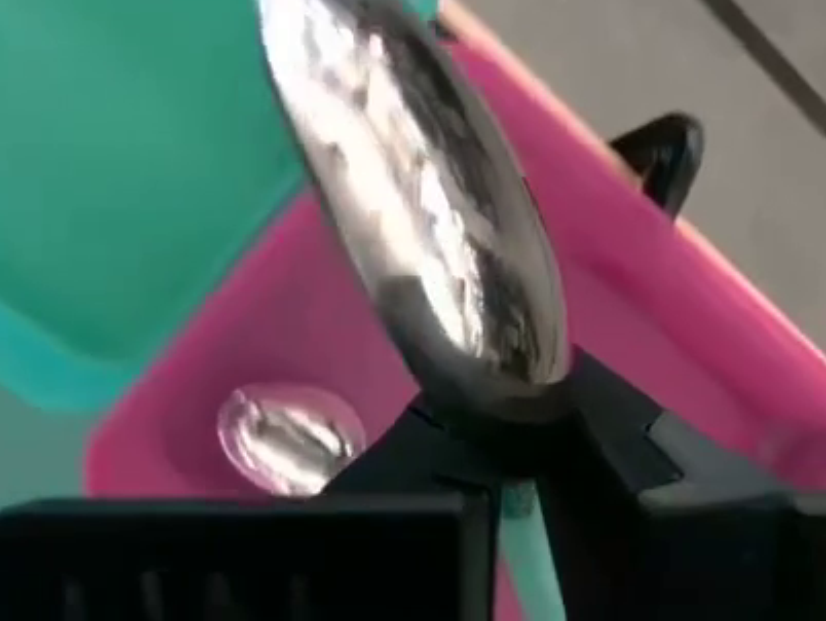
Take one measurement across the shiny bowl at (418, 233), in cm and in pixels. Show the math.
Actual size ≈ 2.2 cm
Edge pixels: (333, 221), (499, 136)
Size in pixels = √((499 - 333)² + (221 - 136)²) = 186 px
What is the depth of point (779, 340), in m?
0.275
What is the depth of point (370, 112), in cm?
7.2
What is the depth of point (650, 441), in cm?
6.9
